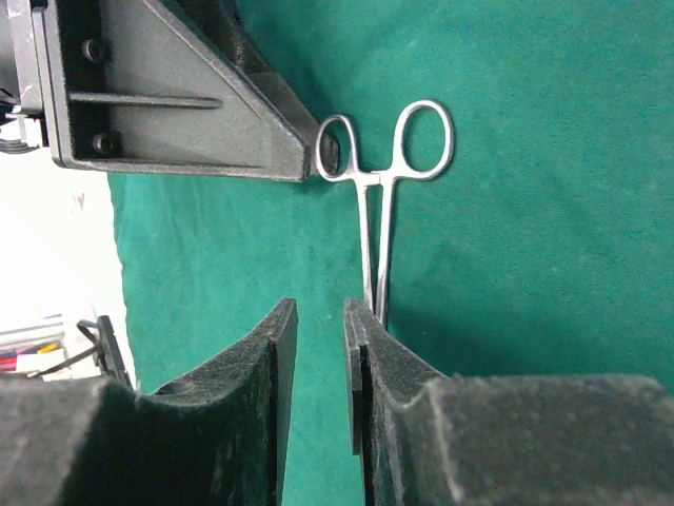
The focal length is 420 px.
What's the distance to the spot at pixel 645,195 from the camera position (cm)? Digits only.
9.5

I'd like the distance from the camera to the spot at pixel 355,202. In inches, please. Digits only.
6.5

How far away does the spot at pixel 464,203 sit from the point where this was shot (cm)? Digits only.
13.0

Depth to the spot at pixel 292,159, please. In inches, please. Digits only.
5.4

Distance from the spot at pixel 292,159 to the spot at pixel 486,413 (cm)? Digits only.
11.8

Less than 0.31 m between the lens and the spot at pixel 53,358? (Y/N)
N.

